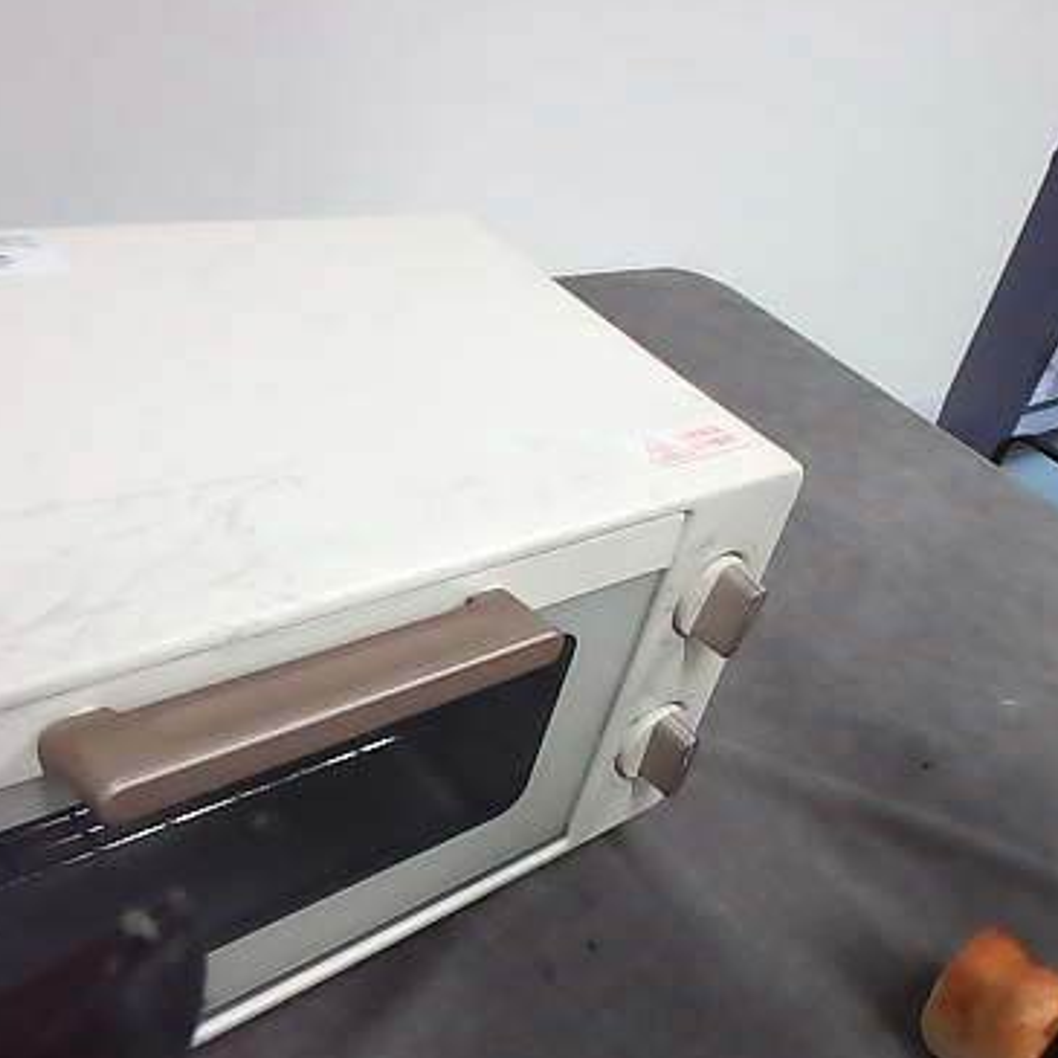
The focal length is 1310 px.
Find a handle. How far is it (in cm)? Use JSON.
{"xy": [297, 711], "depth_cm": 31.5}
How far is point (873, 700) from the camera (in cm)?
75.1
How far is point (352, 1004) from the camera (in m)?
0.483
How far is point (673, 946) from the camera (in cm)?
55.5
